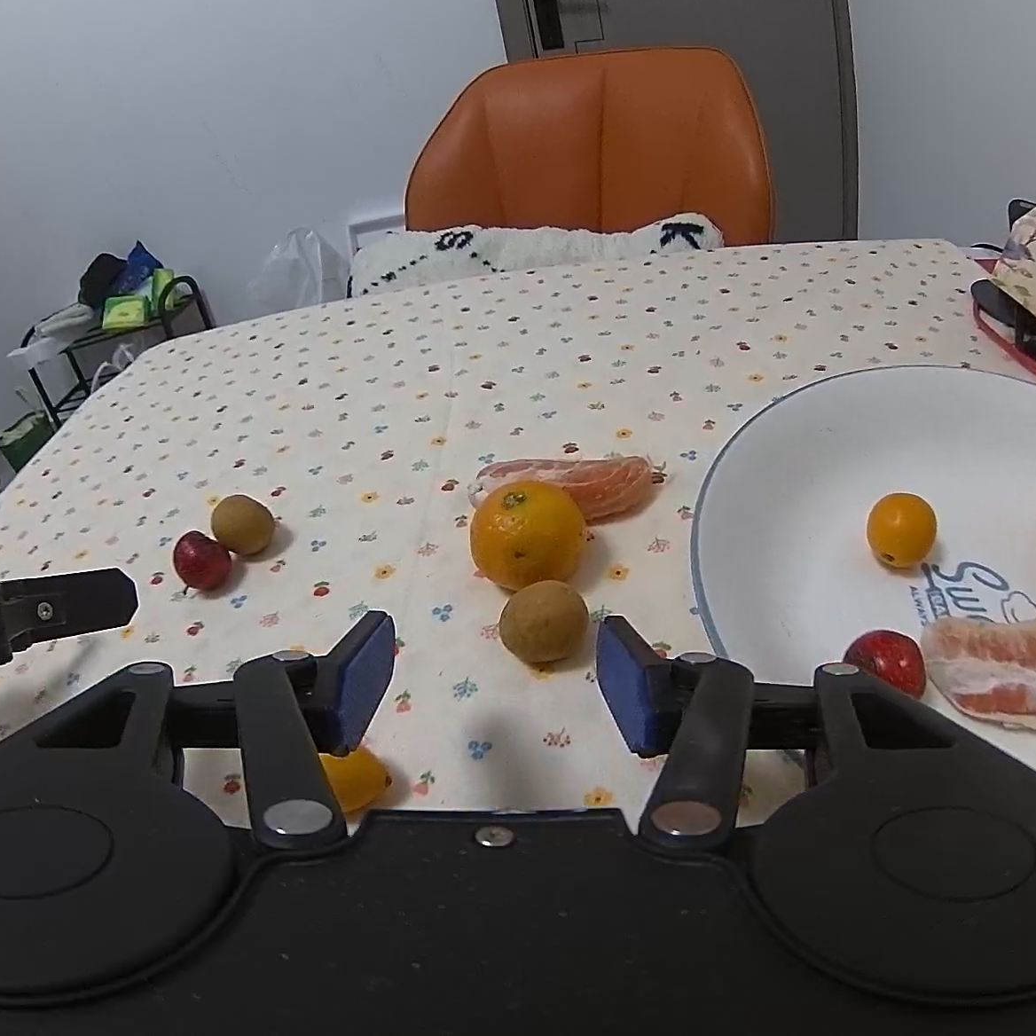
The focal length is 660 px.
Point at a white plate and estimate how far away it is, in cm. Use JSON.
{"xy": [999, 453], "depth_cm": 20.8}
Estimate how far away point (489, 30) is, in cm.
136.5
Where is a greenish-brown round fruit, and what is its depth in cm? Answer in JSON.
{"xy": [545, 617], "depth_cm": 19.5}
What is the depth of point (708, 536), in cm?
18.4
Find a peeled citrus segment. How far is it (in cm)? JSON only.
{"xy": [605, 489], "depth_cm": 24.5}
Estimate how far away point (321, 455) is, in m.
0.330
